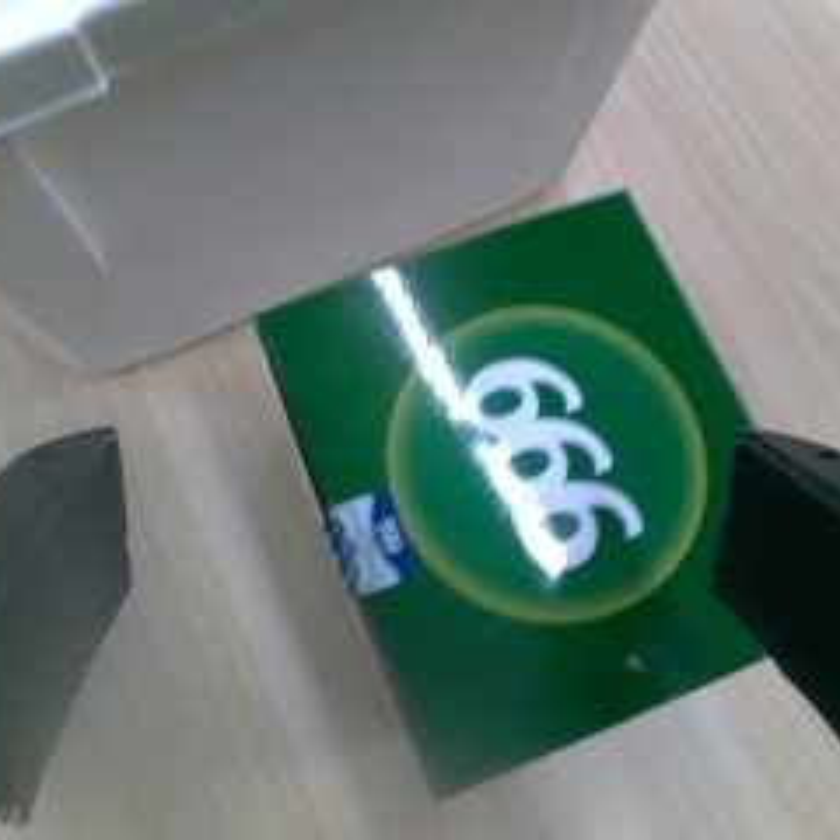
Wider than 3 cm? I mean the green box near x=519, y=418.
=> Yes.
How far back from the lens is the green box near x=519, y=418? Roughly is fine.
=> 0.13 m.
